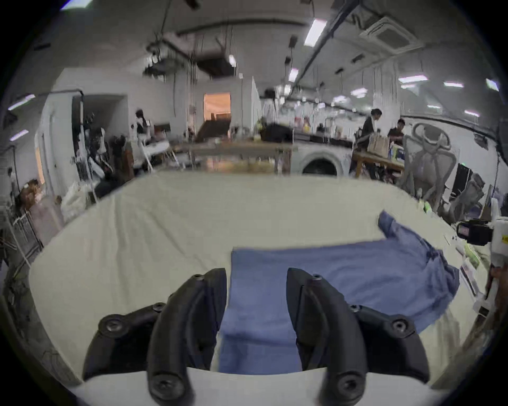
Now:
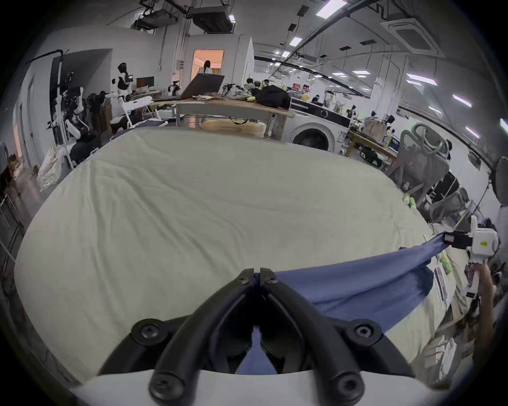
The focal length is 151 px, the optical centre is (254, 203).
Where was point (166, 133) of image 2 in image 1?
[183, 175]
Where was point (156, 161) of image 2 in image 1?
[173, 198]
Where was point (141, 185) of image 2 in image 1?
[159, 217]
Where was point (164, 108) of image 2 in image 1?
[180, 153]
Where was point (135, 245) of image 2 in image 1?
[150, 261]
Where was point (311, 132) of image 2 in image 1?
[319, 161]
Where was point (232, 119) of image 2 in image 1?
[244, 159]
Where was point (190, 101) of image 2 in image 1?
[202, 146]
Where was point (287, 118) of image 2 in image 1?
[292, 151]
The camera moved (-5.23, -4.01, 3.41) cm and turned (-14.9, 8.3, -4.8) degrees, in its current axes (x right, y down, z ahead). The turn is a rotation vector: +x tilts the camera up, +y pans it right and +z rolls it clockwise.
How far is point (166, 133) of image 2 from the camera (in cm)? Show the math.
In image 1: (183, 175)
Lens distortion: too large to triangulate
Depth by eye: about 65.8 cm
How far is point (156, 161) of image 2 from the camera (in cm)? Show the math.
In image 1: (173, 198)
Lens distortion: too large to triangulate
Depth by eye: about 43.8 cm
